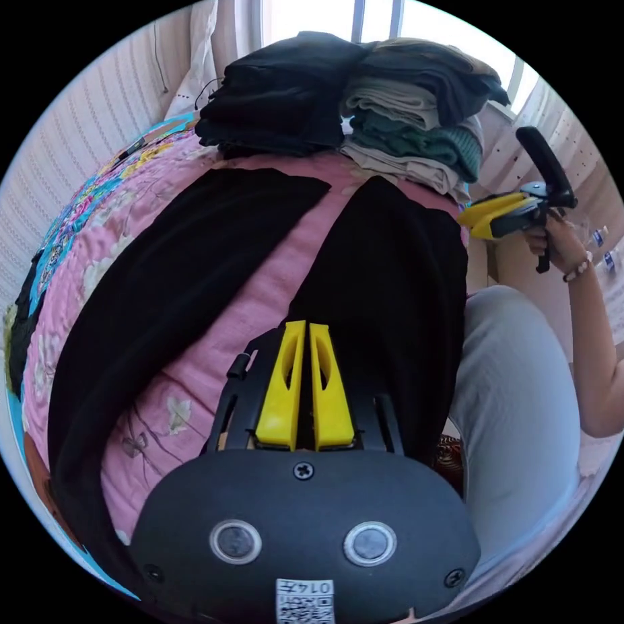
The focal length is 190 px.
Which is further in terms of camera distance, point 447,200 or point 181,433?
point 447,200

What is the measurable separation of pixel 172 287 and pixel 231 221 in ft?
0.37

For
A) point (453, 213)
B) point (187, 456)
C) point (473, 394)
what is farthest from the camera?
point (453, 213)

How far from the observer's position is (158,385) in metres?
0.15

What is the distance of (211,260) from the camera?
0.671 ft

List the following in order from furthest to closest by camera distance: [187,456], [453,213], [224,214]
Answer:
[453,213], [224,214], [187,456]

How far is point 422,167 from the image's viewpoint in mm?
263

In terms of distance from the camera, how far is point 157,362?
0.513 feet

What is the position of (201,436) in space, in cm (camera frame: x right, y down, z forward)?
(-10.7, 11.8, 13.9)

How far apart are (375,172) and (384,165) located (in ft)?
0.09

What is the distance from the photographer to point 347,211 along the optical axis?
24.7 centimetres

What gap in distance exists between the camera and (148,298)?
7.19 inches

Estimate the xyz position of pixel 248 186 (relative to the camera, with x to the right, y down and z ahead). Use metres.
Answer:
(-0.100, -0.198, 0.254)

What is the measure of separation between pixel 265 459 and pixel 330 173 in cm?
38.7

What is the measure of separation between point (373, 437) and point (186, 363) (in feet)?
0.60

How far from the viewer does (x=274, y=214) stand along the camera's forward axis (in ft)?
0.76

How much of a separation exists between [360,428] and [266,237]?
0.22 meters

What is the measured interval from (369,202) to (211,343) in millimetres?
280

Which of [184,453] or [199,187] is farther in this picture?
[199,187]

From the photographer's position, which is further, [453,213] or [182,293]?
[453,213]

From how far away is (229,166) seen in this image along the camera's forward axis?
12.12 inches

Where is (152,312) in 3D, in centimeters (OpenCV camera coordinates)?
(-18.4, -0.2, 17.4)

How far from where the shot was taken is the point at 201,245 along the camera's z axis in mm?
211
